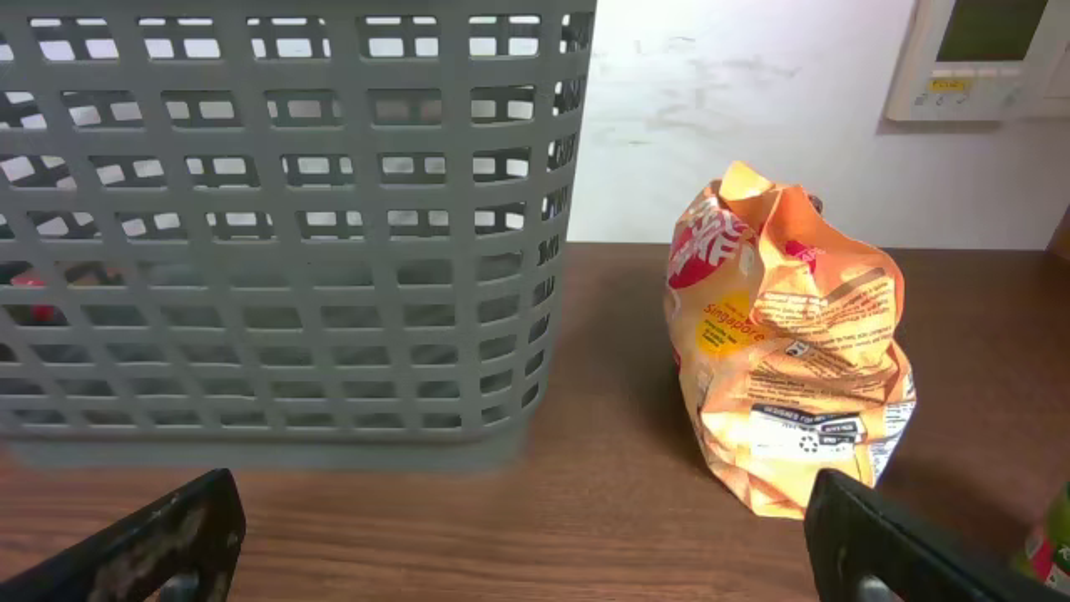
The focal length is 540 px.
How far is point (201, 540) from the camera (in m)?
0.080
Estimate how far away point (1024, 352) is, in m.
0.433
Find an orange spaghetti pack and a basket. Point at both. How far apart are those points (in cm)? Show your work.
Orange spaghetti pack: pixel (781, 291), depth ≈ 24.8 cm
Basket: pixel (336, 318), depth ≈ 25.3 cm
Offset in the image plane ≈ 20.6 cm
Depth offset = 25.3 - 24.8 = 0.5 cm
Straight-line distance = √(offset in the image plane² + depth offset²) = √(20.6² + 0.5²) = 20.6 cm
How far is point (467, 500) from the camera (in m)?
0.304
